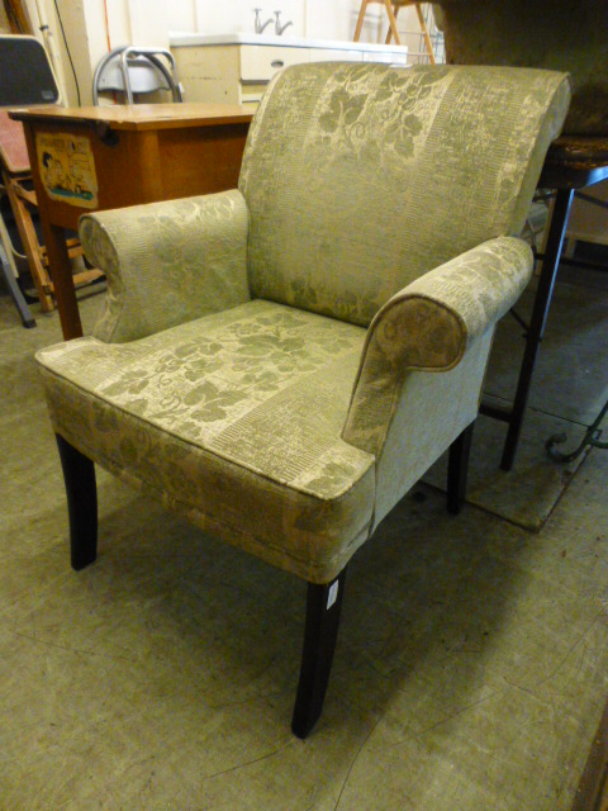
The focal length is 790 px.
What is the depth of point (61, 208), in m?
1.959
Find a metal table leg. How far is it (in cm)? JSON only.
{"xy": [533, 328], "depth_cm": 174.2}
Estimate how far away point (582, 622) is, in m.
1.473
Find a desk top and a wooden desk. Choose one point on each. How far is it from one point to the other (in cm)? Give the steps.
Desk top: at (142, 115), depth ~ 177.6 cm
Wooden desk: at (124, 167), depth ~ 173.5 cm
Gap in the image plane ~ 13.3 cm
Depth gap = 177.6 - 173.5 = 4.1 cm
Straight-line distance = sqrt(gap in the image plane**2 + depth gap**2) = sqrt(13.3**2 + 4.1**2) = 13.9 cm
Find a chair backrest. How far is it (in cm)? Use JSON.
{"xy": [389, 175], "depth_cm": 144.8}
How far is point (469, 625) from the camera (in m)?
1.471
